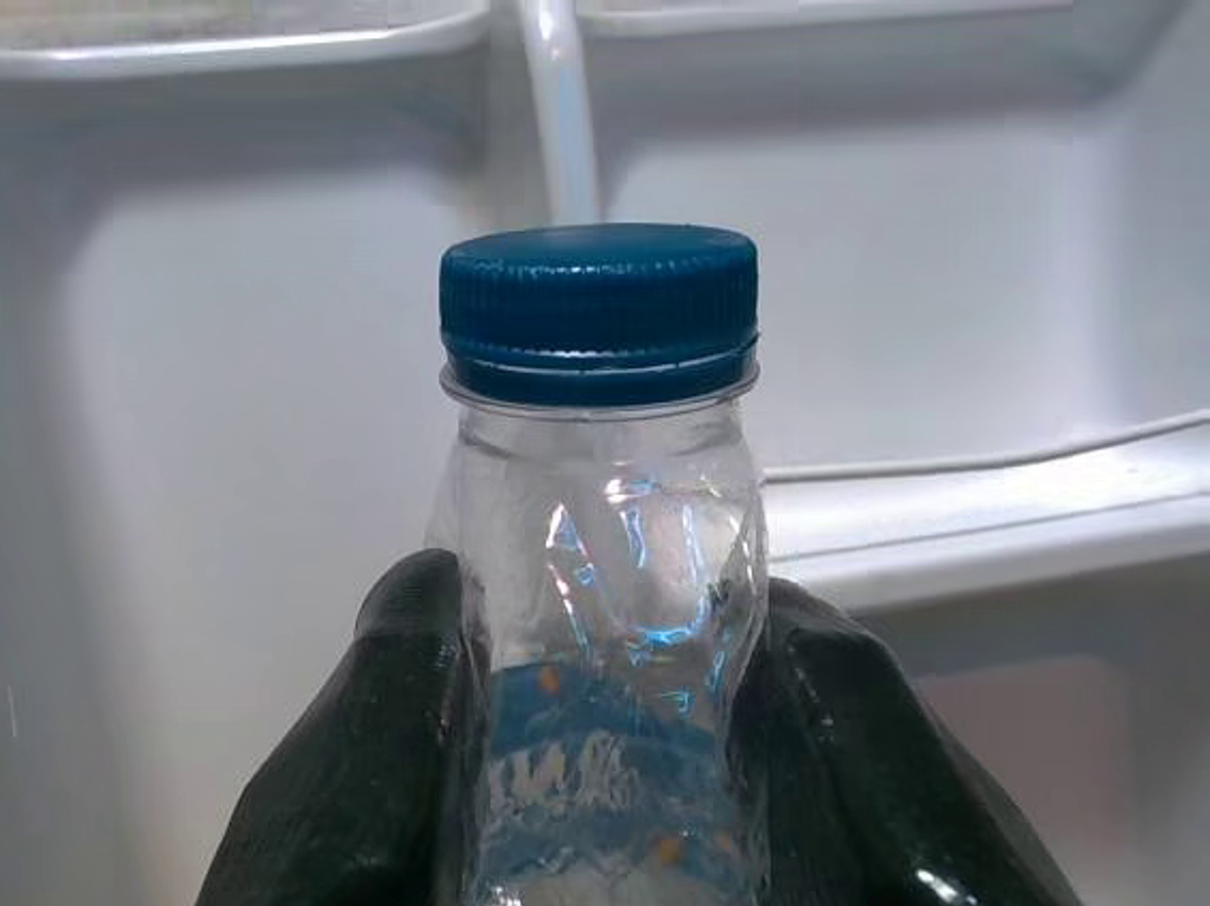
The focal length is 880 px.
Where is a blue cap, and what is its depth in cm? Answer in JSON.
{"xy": [596, 313], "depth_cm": 7.0}
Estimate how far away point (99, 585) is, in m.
0.201
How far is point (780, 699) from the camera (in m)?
0.075
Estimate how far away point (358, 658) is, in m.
0.077
